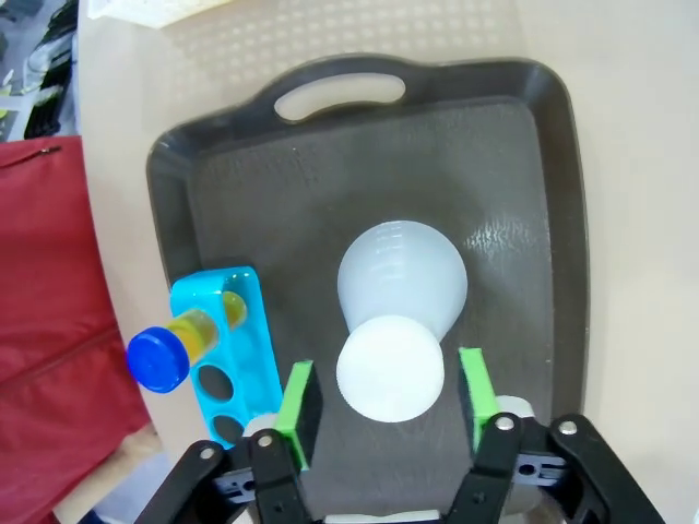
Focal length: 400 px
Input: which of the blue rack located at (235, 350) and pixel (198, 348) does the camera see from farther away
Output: the blue rack located at (235, 350)
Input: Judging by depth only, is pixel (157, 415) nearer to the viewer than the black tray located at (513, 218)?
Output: no
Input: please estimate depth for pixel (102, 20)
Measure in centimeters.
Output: roughly 25.8 centimeters
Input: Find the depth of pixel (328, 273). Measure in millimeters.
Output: roughly 272 millimeters
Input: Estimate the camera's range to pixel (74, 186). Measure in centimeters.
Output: roughly 30.6 centimeters
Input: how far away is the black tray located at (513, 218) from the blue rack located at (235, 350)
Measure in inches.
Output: roughly 7.9 inches
